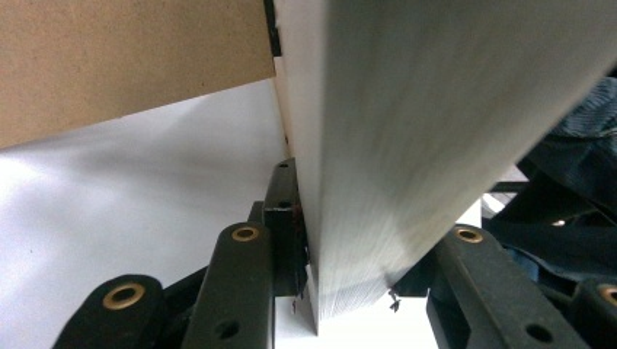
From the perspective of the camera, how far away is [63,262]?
14.9 centimetres

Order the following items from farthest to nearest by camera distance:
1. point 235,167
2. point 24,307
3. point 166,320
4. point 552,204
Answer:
point 552,204 → point 235,167 → point 24,307 → point 166,320

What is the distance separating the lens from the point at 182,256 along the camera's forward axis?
172 mm

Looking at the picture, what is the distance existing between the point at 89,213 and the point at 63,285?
0.124 feet

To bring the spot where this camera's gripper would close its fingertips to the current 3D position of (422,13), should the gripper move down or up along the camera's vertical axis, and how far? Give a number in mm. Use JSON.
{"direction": "up", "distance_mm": 21}

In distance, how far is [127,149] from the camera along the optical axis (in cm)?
19.4

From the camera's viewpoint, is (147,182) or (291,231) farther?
(147,182)

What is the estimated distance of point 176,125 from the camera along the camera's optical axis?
0.717 ft

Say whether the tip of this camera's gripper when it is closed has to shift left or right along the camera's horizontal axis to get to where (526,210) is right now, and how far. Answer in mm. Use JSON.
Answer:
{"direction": "right", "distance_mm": 285}

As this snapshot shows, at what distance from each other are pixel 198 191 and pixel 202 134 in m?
0.047

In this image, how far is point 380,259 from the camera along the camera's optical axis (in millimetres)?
70

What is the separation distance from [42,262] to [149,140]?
88 mm

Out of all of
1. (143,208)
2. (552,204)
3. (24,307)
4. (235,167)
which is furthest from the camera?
(552,204)

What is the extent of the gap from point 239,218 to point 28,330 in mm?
107

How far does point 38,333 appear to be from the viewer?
0.132 metres

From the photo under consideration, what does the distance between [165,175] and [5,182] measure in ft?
0.241

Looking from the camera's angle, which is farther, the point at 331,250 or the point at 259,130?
the point at 259,130

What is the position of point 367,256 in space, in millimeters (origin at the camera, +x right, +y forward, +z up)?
(12, 66, -17)

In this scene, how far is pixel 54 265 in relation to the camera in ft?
0.481

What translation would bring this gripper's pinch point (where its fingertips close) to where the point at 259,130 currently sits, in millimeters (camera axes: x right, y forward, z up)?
(-48, 135, 43)

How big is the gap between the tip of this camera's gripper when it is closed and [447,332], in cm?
5.8

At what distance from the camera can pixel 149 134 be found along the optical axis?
206mm

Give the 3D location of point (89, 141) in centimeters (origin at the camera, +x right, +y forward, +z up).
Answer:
(-13.0, 18.6, 2.0)

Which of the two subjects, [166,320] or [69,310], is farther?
[69,310]

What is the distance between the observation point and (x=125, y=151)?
19.2cm

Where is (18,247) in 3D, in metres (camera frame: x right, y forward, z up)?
(-0.134, 0.145, -0.034)

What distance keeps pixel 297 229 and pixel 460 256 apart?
0.037 m
